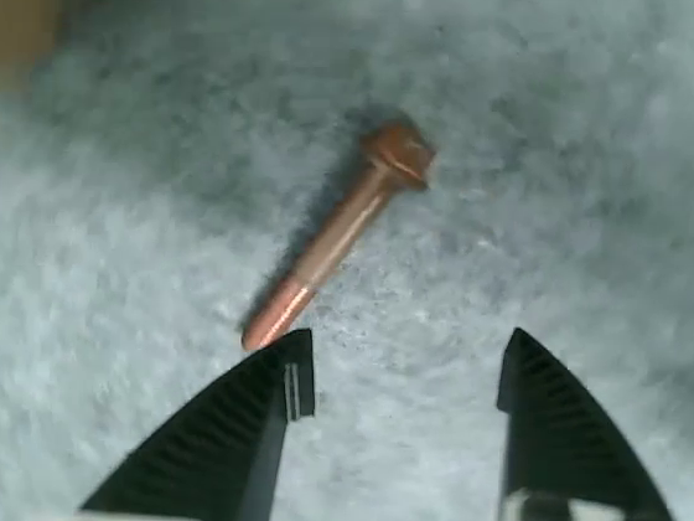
Estimate, in the real 3D scene, the distance from point (16, 94) to point (109, 254).
[A] 87 millimeters
[B] 44 millimeters
[C] 62 millimeters
[B]

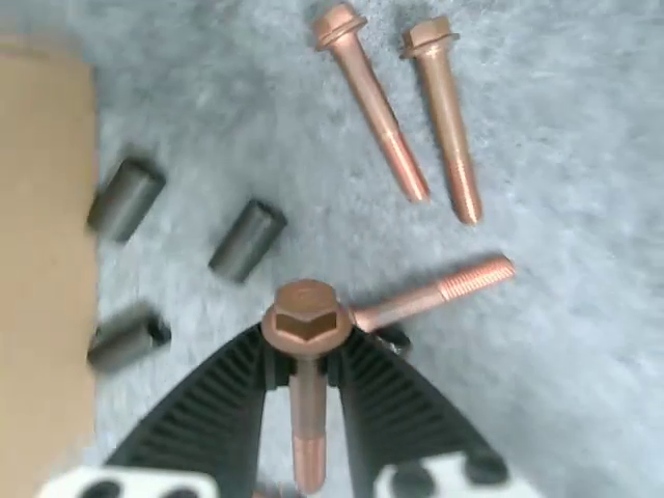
Estimate, in the real 3D scene, the distance from point (432, 221) to point (217, 64).
[A] 23 millimeters
[B] 105 millimeters
[C] 11 millimeters
[D] 49 millimeters
[B]

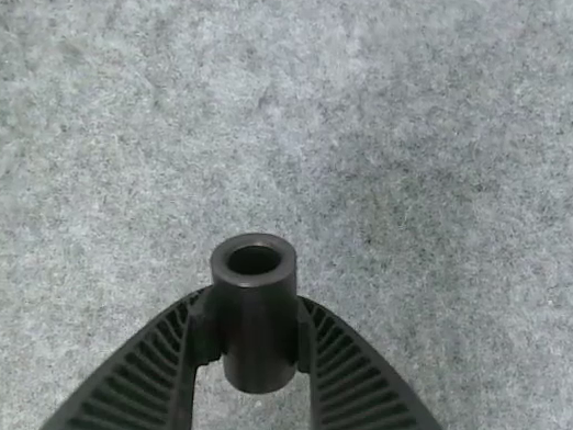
Estimate, in the real 3D scene, the distance from point (405, 274) to point (147, 85).
[A] 331 millimeters
[B] 152 millimeters
[B]

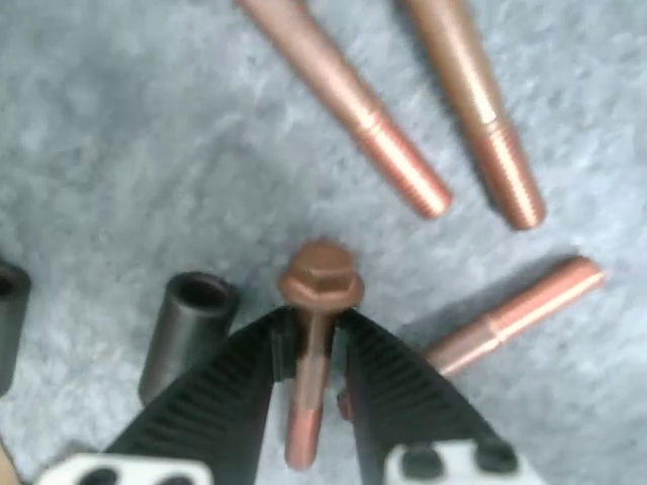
Estimate, in the real 3D scene, the distance from point (570, 460) to point (243, 411).
[A] 121 millimeters
[B] 60 millimeters
[A]

